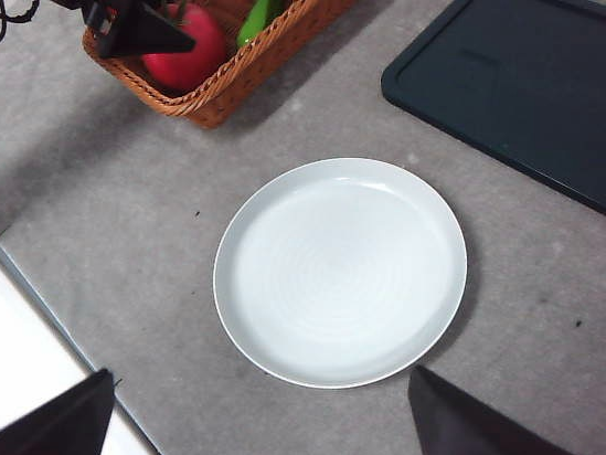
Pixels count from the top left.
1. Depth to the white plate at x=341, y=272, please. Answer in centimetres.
About 37.7 centimetres.
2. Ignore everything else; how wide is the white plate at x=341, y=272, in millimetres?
Maybe 186 millimetres.
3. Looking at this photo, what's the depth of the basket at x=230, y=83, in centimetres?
I'd estimate 42.5 centimetres.
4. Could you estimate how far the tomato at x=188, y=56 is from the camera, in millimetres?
Roughly 450 millimetres from the viewpoint.
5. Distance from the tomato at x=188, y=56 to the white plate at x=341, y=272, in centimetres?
Just about 24.2 centimetres.
